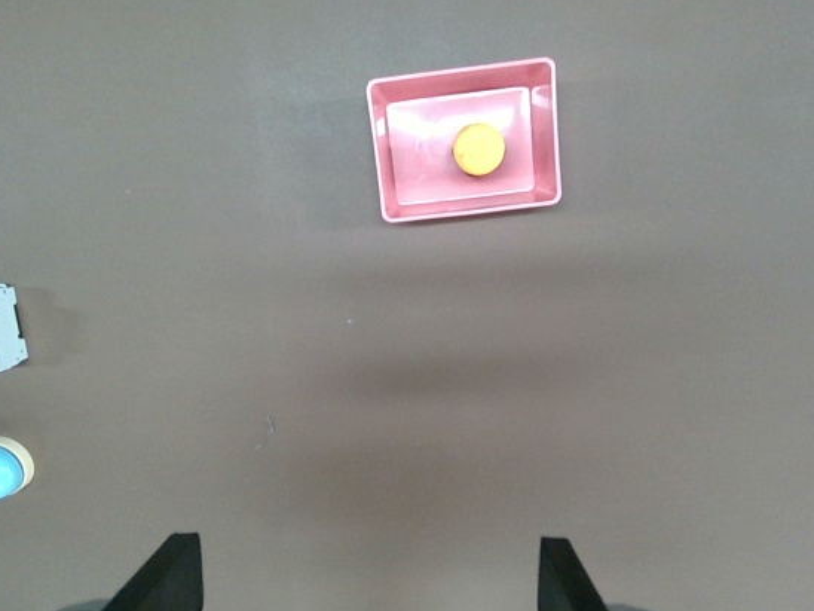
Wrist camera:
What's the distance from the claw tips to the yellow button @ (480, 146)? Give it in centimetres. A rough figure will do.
around 36 centimetres
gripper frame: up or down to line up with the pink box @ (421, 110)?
up
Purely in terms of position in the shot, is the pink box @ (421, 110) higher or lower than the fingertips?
higher
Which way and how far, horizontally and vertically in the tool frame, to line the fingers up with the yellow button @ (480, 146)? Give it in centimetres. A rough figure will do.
right by 7 centimetres, up by 18 centimetres
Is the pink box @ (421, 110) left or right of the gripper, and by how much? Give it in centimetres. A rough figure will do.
right by 2 centimetres
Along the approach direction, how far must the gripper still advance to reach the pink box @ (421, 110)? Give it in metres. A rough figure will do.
around 0.37 metres
